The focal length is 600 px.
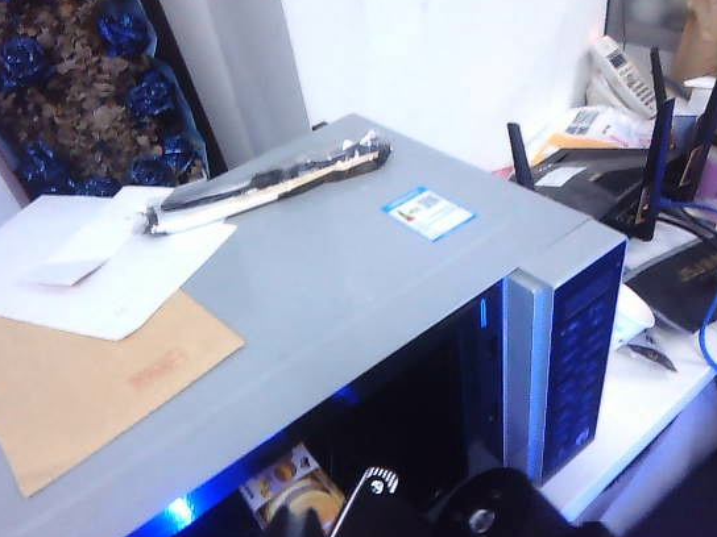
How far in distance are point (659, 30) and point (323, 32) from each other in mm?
772

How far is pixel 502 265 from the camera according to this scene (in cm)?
40.5

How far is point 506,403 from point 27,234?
1.408 ft

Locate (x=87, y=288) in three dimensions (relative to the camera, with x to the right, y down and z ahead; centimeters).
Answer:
(-20.1, 1.5, 44.5)

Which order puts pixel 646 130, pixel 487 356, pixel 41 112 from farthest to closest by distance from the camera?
pixel 646 130
pixel 41 112
pixel 487 356

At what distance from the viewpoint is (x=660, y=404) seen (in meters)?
0.613

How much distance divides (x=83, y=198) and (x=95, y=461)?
305mm

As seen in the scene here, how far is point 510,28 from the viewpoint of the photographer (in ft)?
2.876

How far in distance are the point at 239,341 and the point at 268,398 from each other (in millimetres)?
52

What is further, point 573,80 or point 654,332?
point 573,80

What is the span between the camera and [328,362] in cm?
35.9

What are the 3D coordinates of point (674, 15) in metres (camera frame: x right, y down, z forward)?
(0.575, -0.462, 1.105)

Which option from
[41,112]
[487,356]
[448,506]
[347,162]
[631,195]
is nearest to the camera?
[448,506]

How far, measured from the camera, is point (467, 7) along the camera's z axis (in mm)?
805

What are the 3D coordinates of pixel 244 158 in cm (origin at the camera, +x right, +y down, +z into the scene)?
(-17.3, -16.7, 90.8)

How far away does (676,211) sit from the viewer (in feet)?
2.533

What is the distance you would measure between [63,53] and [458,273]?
1.564 ft

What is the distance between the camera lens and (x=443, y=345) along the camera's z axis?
409mm

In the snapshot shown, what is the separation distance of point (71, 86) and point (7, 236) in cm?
18.9

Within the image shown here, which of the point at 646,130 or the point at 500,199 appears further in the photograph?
the point at 646,130

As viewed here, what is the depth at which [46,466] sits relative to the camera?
0.328 metres

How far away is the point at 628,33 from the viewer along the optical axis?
1174mm
